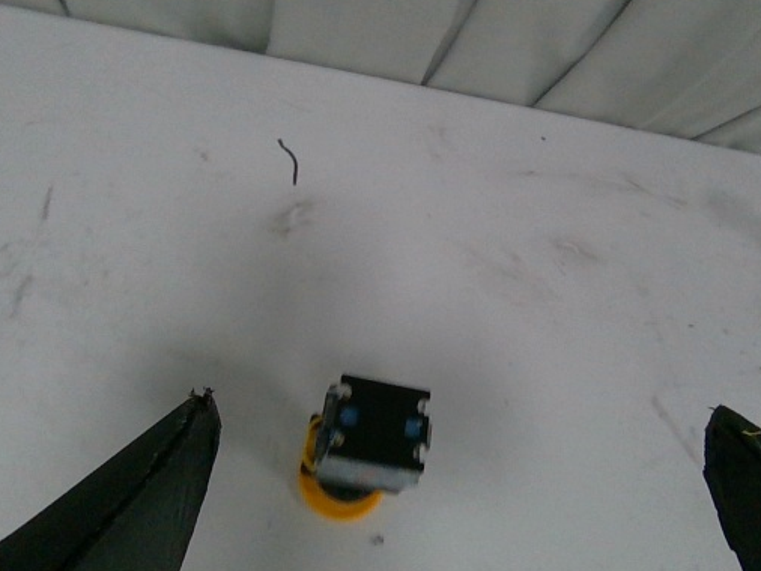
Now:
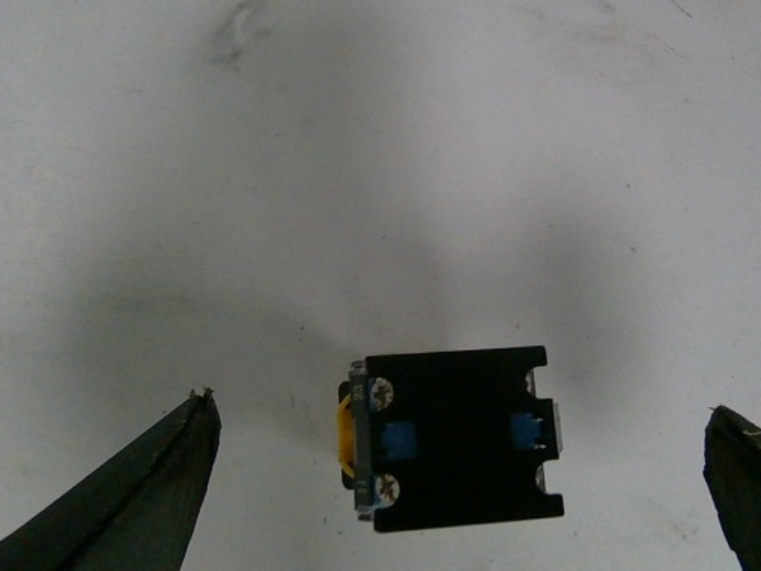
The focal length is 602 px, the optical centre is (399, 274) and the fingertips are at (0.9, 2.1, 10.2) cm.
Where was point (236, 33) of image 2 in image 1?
[291, 219]
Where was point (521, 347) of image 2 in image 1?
[418, 390]
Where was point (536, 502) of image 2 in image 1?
[412, 464]
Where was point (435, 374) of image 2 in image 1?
[373, 391]
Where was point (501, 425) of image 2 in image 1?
[400, 423]
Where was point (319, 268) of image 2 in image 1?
[306, 362]
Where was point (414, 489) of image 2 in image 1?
[351, 442]
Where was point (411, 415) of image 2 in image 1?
[357, 406]
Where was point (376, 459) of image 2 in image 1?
[336, 423]
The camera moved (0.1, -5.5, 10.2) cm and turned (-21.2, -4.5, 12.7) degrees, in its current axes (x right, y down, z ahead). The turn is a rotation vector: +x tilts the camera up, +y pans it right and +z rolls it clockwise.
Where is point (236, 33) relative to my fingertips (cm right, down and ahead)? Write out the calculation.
In image 1: (291, 219)
Lens distortion: small
With the camera's turn undone = (291, 219) rotated by (21.2, 4.5, -12.7) degrees = (294, 3)
Parallax in x = 294 - 236 = 58 px
Pixels from centre = 294 - 399 = -105 px
Depth = (focal length * move right - pixels from centre * move ahead) / parallax = (602 * 0.1 - (-105) * 10.2) / 58 = (60.2 - (-1071)) / 58 = 1131.2 / 58 = 19.5 cm
Right of the camera = (x - centre x) * depth / focal length = (236 - 399) * 19.5 / 602 = -5.3 cm
Down from the camera = (y - centre y) * depth / focal length = (33 - 274) * 19.5 / 602 = -7.8 cm
Offset = (right, down, depth) - fingertips = (-5.3, -7.8, 19.5) - (0.9, 2.1, 10.2) = (-6.2, -9.9, 9.3) cm
If I closed now, would that point be between the fingertips? no
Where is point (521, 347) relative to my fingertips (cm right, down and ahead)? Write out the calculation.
In image 1: (418, 390)
Lens distortion: small
With the camera's turn undone = (418, 390) rotated by (21.2, 4.5, -12.7) degrees = (466, 154)
Parallax in y = 154 - 347 = -193 px
Pixels from centre = 154 - 274 = -120 px
Depth = (focal length * move down - pixels from centre * move ahead) / parallax = (602 * (-5.5) - (-120) * 10.2) / (-193) = (-3311 - (-1224)) / (-193) = -2087 / (-193) = 10.8 cm
Right of the camera = (x - centre x) * depth / focal length = (521 - 399) * 10.8 / 602 = 2.2 cm
Down from the camera = (y - centre y) * depth / focal length = (347 - 274) * 10.8 / 602 = 1.3 cm
Offset = (right, down, depth) - fingertips = (2.2, 1.3, 10.8) - (0.9, 2.1, 10.2) = (1.3, -0.8, 0.6) cm
If I closed now, would that point be between the fingertips? maybe
